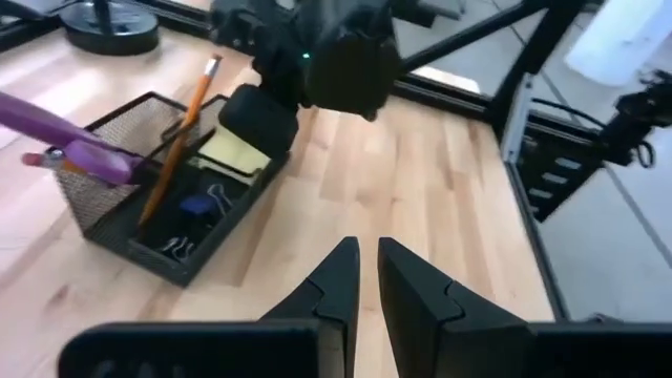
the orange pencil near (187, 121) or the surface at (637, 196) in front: orange pencil near (187, 121)
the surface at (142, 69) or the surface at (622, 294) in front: surface at (142, 69)
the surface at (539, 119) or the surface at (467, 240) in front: surface at (467, 240)
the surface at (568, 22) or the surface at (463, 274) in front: surface at (463, 274)
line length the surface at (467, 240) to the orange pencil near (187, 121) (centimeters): 32.8
